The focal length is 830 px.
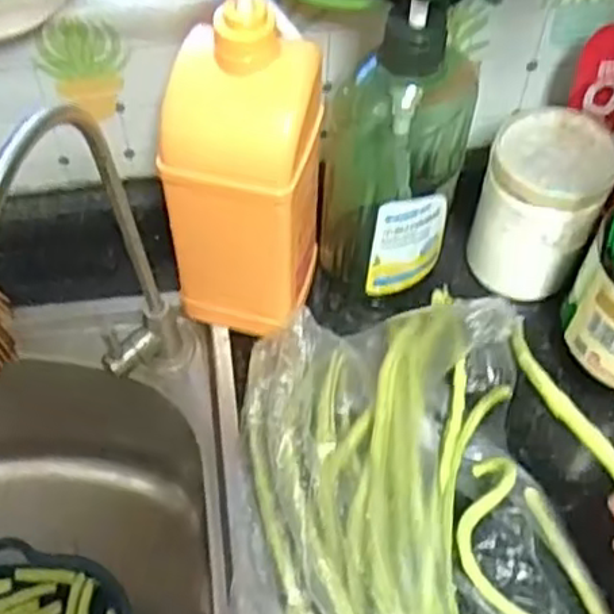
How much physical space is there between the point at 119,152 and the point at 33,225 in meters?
0.098

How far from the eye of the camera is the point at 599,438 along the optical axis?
451 millimetres

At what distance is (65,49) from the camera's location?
535 mm

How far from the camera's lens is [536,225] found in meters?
0.588

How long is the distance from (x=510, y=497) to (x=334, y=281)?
0.662 ft

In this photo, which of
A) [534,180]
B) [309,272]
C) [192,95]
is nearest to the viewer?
[192,95]

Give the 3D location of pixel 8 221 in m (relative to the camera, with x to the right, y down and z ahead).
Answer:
(-0.238, -0.069, 0.651)

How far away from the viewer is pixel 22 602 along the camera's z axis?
64.1 cm

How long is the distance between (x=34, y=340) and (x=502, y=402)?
1.157ft

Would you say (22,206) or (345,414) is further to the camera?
(22,206)

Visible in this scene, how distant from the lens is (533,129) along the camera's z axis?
58.4cm

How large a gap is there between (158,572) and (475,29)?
1.672 feet

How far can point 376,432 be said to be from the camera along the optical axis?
0.557m

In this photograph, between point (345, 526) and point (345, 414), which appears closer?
point (345, 526)

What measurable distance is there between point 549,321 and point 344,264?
159 millimetres

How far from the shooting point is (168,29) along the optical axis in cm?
53.3

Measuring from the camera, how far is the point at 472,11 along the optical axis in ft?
1.877

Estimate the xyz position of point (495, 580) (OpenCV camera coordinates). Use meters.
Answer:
(0.118, 0.172, 0.536)

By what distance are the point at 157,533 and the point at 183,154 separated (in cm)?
38.3

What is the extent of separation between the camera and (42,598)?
0.644 metres

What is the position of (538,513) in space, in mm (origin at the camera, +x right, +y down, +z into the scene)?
(149, 133, 550)

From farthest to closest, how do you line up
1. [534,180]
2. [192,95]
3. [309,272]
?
[309,272], [534,180], [192,95]
